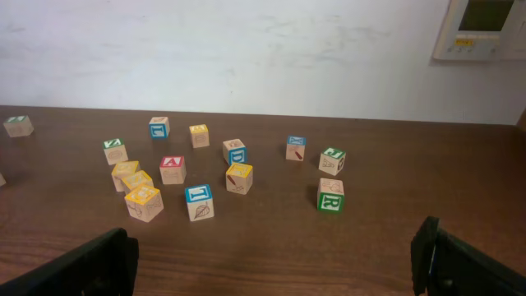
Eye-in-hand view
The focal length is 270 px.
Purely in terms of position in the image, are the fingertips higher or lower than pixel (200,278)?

higher

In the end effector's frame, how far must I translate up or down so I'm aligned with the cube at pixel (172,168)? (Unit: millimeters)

115 millimeters down

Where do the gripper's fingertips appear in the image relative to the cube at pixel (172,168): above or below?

below

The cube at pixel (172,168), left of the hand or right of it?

left

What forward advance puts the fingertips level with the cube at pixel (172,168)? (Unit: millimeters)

263 millimeters

